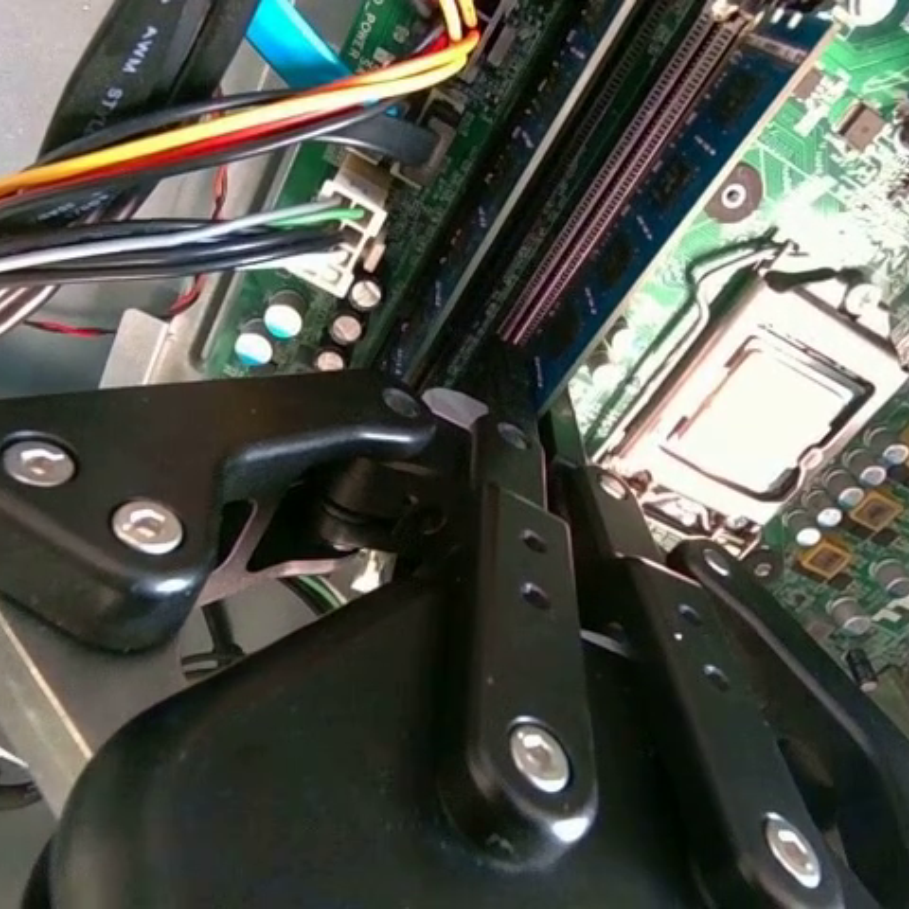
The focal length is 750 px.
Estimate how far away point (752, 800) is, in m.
0.073
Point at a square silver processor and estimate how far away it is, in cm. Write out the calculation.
Pixel: (784, 379)
Endpoints: (689, 498), (842, 312)
Apparent span = √((842 - 689)² + (498 - 312)²) = 241 px
Real span ≈ 5.5 cm
Depth = focal length × real span / apparent span = 750 × 5.5 / 241 = 17.1 cm
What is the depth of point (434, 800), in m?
0.066
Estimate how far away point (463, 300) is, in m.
0.155
